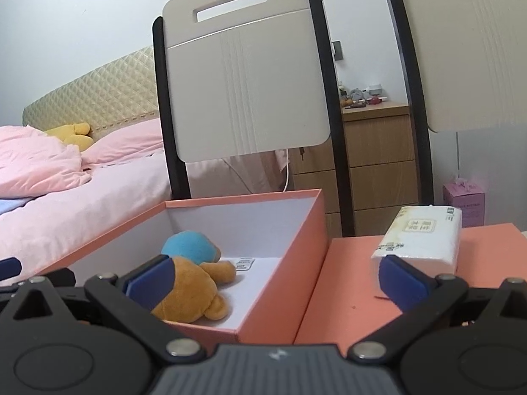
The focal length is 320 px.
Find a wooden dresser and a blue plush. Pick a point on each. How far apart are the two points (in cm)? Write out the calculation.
Wooden dresser: at (379, 146), depth: about 93.8 cm
Blue plush: at (191, 246), depth: about 47.2 cm
Difference in the image plane: about 50.1 cm
Depth difference = 93.8 - 47.2 = 46.6 cm
Total distance = sqrt(difference in the image plane^2 + depth difference^2) = sqrt(50.1^2 + 46.6^2) = 68.4 cm
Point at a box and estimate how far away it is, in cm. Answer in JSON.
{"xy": [280, 230], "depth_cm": 52.5}
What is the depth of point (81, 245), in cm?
39.0
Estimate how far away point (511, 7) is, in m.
0.367
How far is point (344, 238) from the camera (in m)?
0.493
